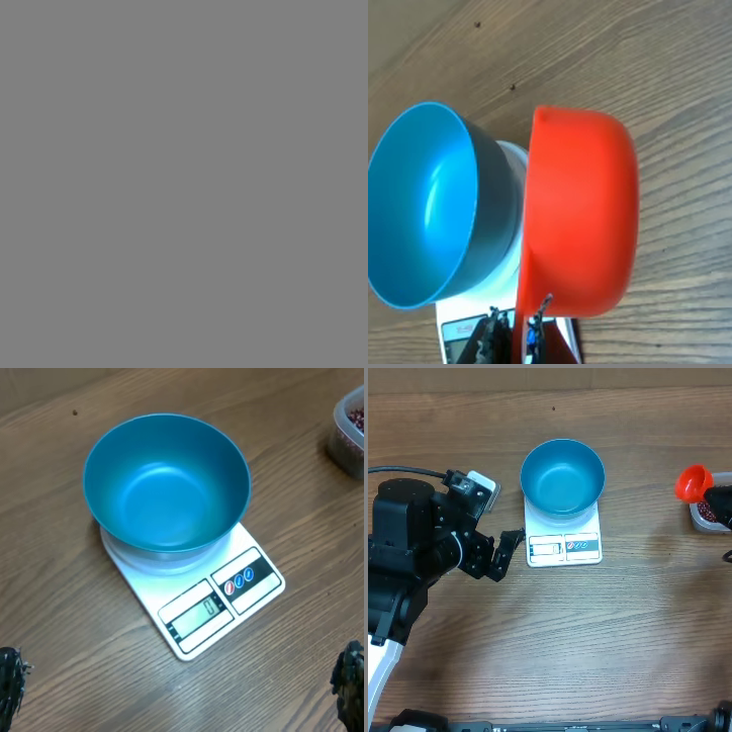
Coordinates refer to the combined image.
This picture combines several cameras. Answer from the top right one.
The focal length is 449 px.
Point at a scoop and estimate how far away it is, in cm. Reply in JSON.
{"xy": [579, 210], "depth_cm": 10.4}
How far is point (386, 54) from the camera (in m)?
0.632
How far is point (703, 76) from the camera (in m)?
0.324
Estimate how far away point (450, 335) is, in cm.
42.1
